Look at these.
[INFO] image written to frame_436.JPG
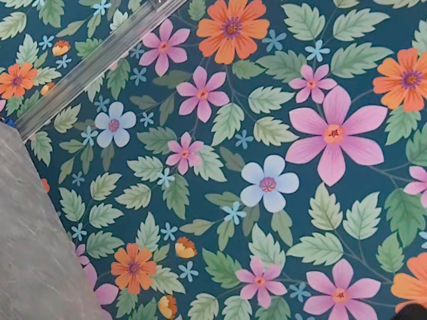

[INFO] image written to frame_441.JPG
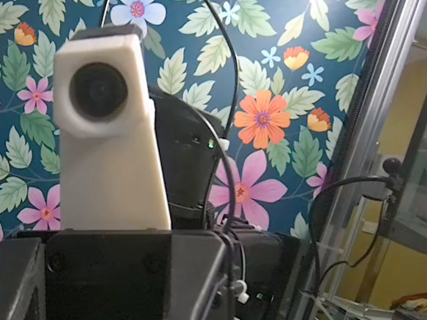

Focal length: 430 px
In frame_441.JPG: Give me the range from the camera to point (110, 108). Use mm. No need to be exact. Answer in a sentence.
The camera is 175 mm from point (110, 108).

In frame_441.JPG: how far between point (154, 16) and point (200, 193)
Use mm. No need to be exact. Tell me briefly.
521 mm or so.

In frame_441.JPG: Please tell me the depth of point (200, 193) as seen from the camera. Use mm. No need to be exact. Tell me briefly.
Somewhere near 281 mm.

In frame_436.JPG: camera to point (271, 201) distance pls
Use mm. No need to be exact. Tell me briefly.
About 779 mm from the camera.

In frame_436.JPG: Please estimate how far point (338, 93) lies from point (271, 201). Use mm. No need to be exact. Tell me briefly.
Estimated: 184 mm.

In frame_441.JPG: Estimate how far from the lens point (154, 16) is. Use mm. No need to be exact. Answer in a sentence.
Its depth is about 735 mm.

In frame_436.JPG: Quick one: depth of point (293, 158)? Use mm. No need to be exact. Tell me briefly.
Estimated at 786 mm.

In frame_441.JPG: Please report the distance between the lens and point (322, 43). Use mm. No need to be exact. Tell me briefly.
Looks like 809 mm.

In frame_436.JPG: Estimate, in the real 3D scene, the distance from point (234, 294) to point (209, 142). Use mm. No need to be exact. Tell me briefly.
Just about 251 mm.

